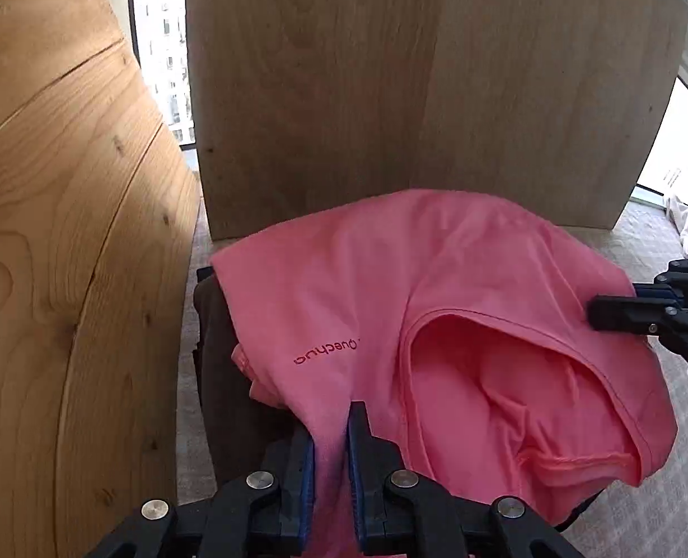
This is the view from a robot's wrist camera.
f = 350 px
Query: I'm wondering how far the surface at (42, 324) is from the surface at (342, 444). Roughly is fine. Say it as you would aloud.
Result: one hundred forty millimetres
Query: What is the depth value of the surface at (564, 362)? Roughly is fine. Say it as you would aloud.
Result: one hundred thirty-six millimetres
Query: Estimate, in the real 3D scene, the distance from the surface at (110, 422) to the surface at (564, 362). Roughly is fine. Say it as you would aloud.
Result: two hundred thirty-one millimetres
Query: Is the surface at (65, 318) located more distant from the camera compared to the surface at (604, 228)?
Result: no
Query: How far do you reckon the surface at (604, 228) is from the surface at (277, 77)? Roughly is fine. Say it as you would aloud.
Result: five hundred four millimetres
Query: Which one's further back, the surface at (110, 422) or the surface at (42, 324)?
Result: the surface at (110, 422)
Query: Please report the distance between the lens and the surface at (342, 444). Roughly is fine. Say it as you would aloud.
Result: ninety-six millimetres
